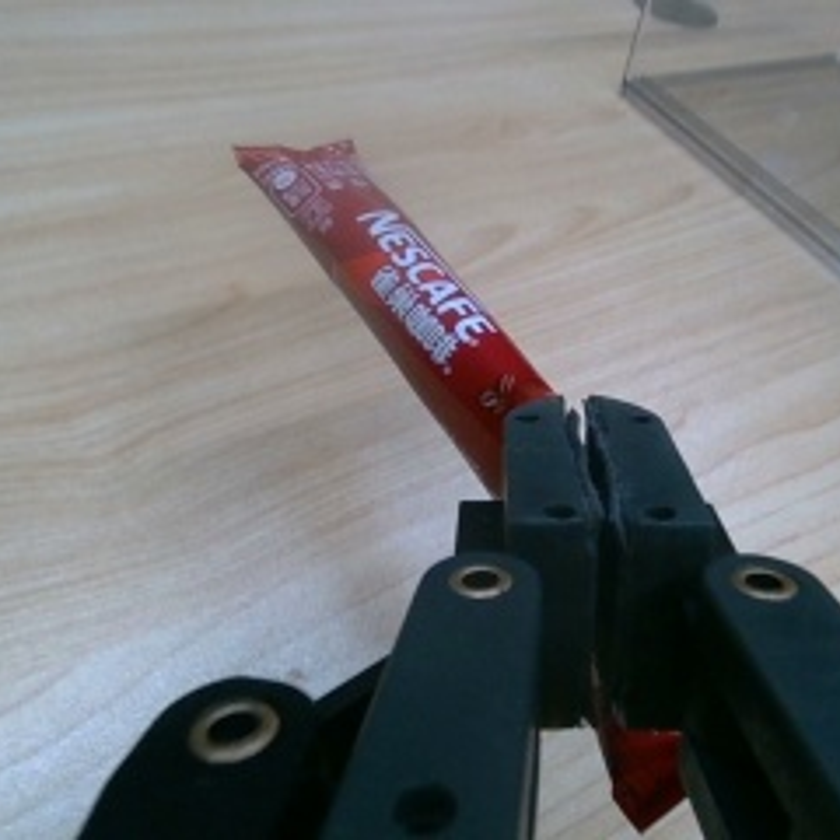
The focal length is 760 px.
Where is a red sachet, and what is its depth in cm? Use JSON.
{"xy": [460, 362], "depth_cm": 13.3}
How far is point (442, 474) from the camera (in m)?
0.186
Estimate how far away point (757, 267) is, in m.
0.268
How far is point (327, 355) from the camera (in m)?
0.206
